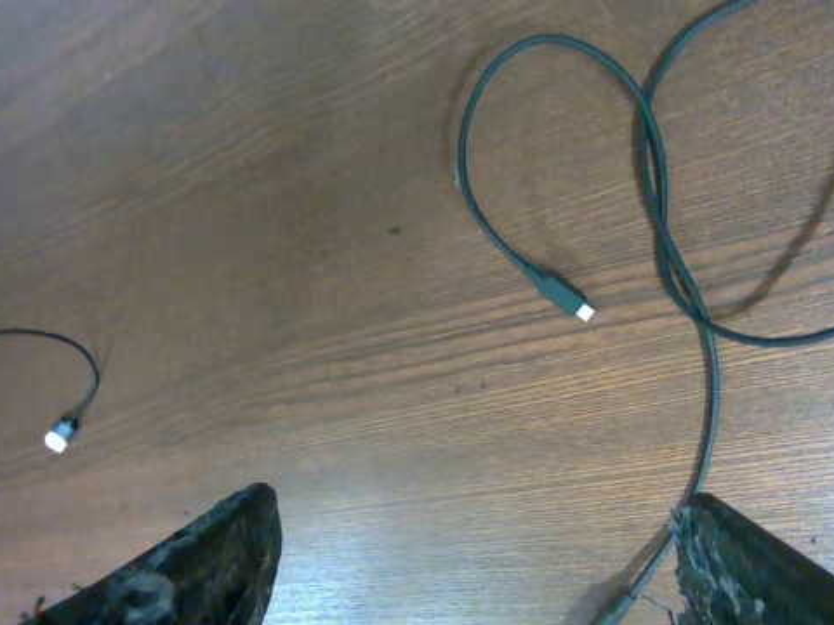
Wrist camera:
### Identify whether the small plug at pixel (549, 285) is left or right of the gripper in the image.
A) left B) right
B)

### Quick one: depth of the small plug at pixel (549, 285)?
A) 28.8 cm B) 55.5 cm
A)

